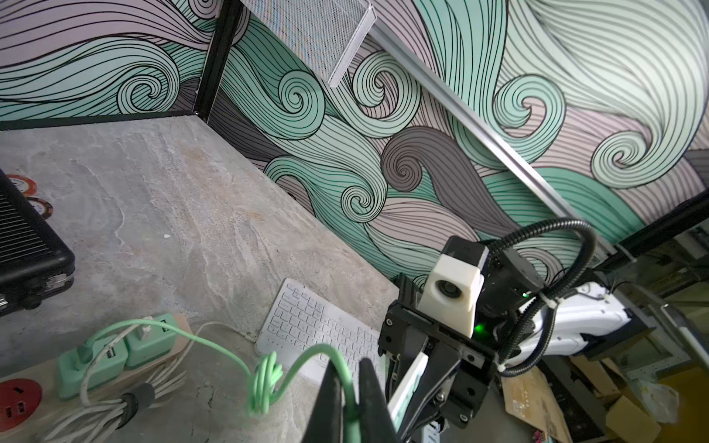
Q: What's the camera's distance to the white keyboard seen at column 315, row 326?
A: 46 cm
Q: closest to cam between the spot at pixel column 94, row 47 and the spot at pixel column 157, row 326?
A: the spot at pixel column 157, row 326
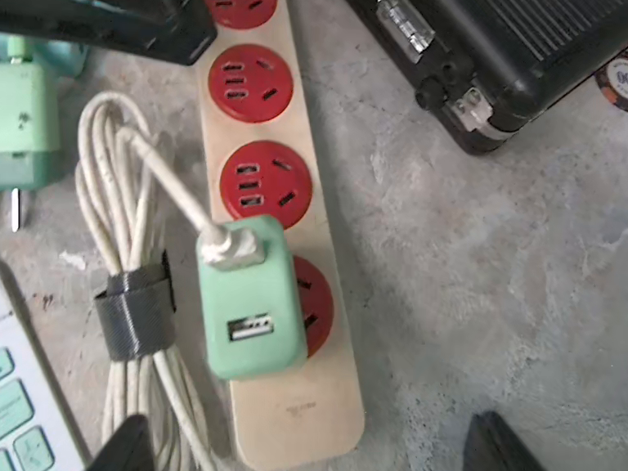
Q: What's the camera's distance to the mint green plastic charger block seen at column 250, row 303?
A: 16 cm
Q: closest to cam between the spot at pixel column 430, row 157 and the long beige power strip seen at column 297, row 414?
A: the long beige power strip seen at column 297, row 414
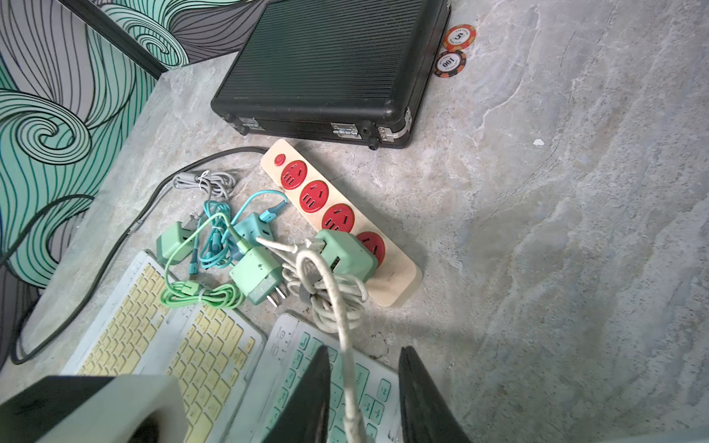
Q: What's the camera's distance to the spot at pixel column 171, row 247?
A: 34 cm
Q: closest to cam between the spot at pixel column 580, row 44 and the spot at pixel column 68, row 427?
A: the spot at pixel column 68, row 427
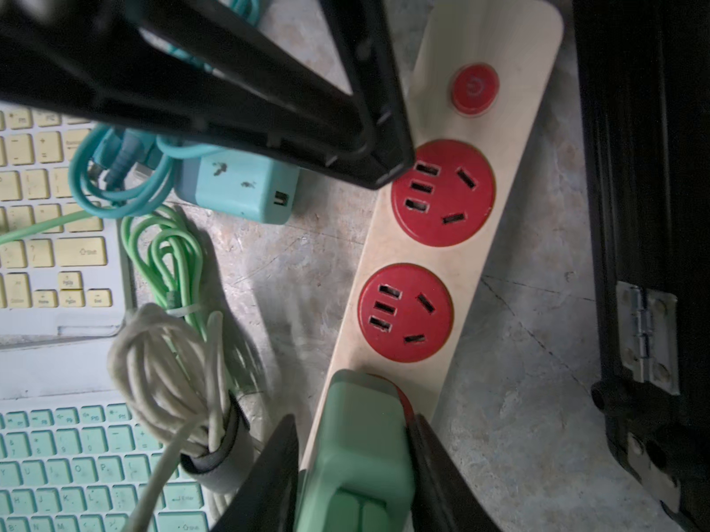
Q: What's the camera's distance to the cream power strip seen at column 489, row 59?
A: 11 cm
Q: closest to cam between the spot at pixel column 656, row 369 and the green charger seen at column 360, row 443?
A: the green charger seen at column 360, row 443
